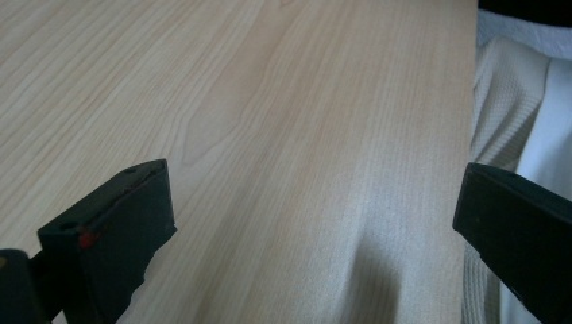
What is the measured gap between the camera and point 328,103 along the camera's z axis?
15.5 centimetres

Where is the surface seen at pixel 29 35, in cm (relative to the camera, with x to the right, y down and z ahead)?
(-14.2, -7.0, 16.1)

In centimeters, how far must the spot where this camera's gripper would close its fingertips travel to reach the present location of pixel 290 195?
1.9

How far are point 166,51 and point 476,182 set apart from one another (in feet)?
0.53

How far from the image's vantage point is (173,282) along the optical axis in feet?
0.35

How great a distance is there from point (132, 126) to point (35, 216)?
52 mm

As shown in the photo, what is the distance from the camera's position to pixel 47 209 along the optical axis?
0.380 ft

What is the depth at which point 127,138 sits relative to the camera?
135 mm

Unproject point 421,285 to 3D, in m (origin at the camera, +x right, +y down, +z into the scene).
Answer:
(0.053, 0.048, 0.113)

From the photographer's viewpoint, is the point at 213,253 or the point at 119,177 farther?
the point at 213,253

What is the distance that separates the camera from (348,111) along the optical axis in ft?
0.50

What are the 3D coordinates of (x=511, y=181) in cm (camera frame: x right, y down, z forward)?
(5.8, 0.5, 7.3)

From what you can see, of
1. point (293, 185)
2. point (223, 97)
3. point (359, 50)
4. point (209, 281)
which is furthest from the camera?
point (359, 50)

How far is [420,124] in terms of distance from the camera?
0.501 ft

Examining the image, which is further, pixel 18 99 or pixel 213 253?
pixel 18 99

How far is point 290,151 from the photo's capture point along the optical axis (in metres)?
0.14

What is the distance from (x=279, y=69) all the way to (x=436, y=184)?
0.10 meters

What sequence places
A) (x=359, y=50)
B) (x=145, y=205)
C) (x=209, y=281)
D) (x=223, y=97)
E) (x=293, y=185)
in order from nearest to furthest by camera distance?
(x=145, y=205)
(x=209, y=281)
(x=293, y=185)
(x=223, y=97)
(x=359, y=50)

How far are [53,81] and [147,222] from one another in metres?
0.12

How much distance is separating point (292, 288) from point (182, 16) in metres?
0.17

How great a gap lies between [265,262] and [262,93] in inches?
3.37

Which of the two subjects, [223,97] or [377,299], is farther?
[223,97]

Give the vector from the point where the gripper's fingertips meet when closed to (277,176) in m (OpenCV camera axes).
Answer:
(-0.014, 0.000, 0.019)

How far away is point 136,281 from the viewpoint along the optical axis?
0.07 meters

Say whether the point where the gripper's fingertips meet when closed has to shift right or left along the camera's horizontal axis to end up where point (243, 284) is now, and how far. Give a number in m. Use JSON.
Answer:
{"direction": "left", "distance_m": 0.026}

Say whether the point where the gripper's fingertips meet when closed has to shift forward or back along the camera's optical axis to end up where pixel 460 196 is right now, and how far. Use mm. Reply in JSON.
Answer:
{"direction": "back", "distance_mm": 27}

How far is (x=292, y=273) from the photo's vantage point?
0.365 feet
